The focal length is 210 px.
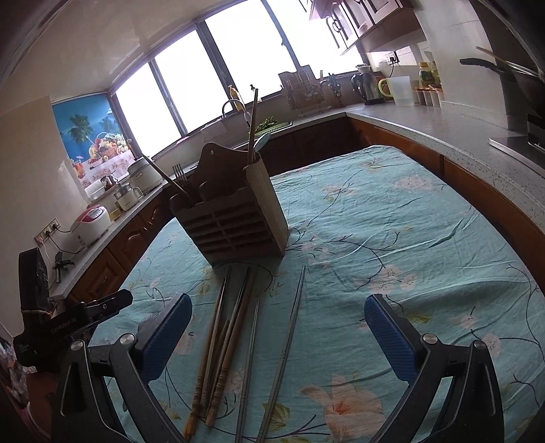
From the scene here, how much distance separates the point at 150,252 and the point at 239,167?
399 millimetres

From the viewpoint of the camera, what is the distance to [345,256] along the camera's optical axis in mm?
236

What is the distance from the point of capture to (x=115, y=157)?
57.76 inches

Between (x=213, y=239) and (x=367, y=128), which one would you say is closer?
(x=213, y=239)

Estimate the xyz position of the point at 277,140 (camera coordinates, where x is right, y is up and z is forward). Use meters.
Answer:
(0.008, 0.526, 1.115)

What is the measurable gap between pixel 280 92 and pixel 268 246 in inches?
64.60

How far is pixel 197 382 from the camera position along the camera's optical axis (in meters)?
0.155

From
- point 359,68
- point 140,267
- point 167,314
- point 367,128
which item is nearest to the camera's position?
point 167,314

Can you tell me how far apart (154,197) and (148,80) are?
132.9 centimetres

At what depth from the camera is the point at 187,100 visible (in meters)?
1.521

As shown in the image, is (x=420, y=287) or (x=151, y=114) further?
(x=151, y=114)

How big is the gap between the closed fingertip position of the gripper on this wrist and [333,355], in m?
0.083

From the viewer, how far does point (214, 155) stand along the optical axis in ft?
0.913

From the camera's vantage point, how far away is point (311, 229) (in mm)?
305

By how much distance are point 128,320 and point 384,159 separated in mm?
626

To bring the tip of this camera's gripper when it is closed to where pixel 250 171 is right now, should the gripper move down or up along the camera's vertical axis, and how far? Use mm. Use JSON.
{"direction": "up", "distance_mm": 107}

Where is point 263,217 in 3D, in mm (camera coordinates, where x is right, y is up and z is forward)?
(-16, 18, 252)

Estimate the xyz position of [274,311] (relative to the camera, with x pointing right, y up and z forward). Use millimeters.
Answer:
(-2, -84, 212)

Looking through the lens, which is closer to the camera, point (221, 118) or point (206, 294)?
point (206, 294)

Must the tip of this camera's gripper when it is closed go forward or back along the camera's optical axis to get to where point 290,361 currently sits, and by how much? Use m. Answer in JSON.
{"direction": "forward", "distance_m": 0.030}

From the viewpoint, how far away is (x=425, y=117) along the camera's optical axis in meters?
0.446

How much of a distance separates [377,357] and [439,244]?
14.4cm

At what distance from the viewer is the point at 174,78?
1382mm

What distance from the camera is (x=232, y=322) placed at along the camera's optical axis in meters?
0.216

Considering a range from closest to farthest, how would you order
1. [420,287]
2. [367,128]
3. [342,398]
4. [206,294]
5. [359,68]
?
[342,398]
[420,287]
[206,294]
[367,128]
[359,68]

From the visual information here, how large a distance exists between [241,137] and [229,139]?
107mm

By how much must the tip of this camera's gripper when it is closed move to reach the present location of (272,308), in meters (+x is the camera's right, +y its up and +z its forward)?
(-0.005, -0.046, 0.087)
